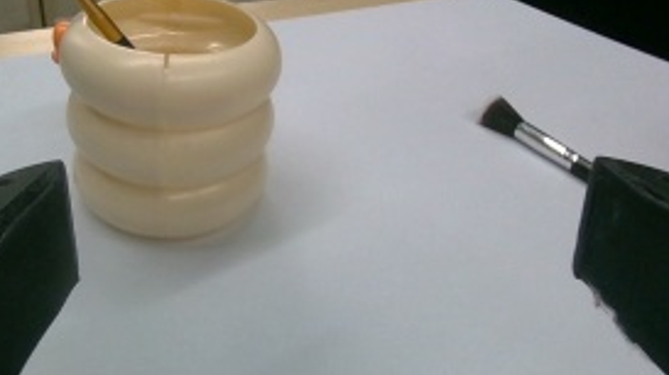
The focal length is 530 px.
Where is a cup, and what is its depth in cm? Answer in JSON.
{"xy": [170, 106], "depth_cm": 21.7}
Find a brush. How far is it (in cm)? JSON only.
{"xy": [96, 15], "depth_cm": 23.8}
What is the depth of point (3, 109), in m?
0.348
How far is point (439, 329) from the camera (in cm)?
23.9
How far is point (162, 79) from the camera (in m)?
0.214
